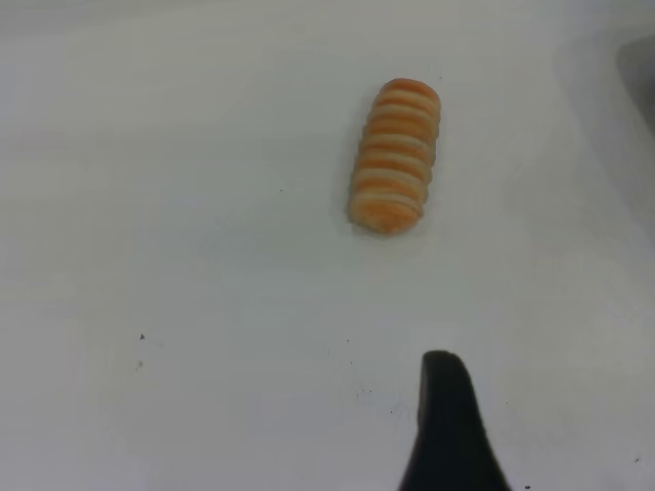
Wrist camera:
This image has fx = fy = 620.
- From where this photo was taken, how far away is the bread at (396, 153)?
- 51.7 centimeters
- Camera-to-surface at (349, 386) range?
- 47.1 centimeters
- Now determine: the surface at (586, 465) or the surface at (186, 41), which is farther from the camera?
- the surface at (186, 41)
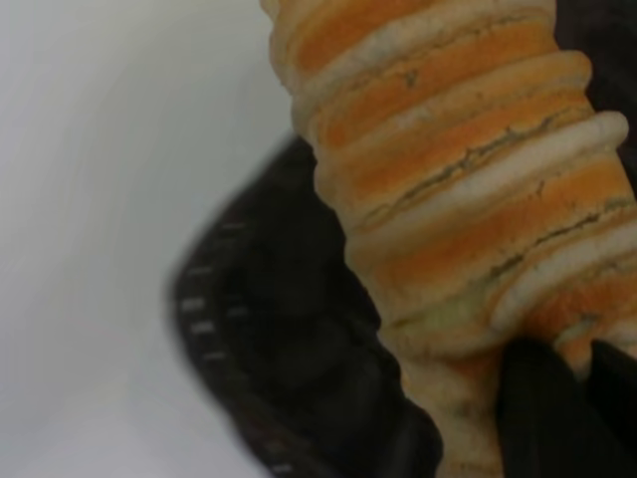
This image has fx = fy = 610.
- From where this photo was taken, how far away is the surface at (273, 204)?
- 29.5 centimeters
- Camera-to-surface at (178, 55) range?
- 30.8 centimeters
